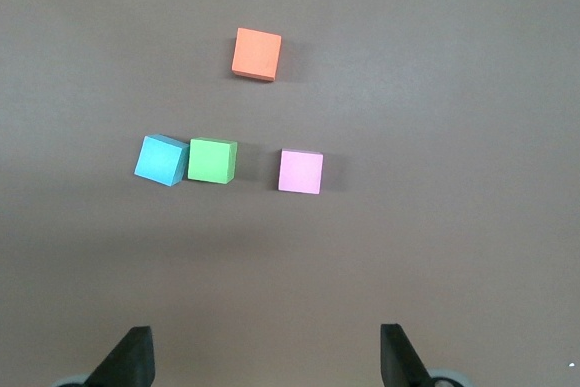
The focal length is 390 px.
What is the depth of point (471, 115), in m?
0.621
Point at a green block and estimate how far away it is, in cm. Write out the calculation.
Position in the image: (212, 157)
Edge pixels: (209, 181), (214, 139)
Size in pixels = sqrt((214 - 209)^2 + (181 - 139)^2) = 42 px
Real size: about 6.2 cm
Distance from the camera = focal length * real size / size in pixels = 390 * 6.2 / 42 = 57.6 cm
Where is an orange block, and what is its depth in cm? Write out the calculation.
Position in the image: (256, 55)
Edge pixels: (252, 77), (260, 32)
Size in pixels = sqrt((260 - 252)^2 + (77 - 32)^2) = 46 px
Real size: about 6.3 cm
Distance from the camera = focal length * real size / size in pixels = 390 * 6.3 / 46 = 53.4 cm
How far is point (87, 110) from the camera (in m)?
0.623
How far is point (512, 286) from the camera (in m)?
0.670
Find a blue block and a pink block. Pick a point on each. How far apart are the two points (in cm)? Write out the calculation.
Blue block: at (163, 160), depth: about 57.6 cm
Pink block: at (301, 167), depth: about 57.9 cm
Gap across the image: about 20.6 cm
Depth gap = 57.9 - 57.6 = 0.3 cm
Total distance = sqrt(gap across the image^2 + depth gap^2) = sqrt(20.6^2 + 0.3^2) = 20.6 cm
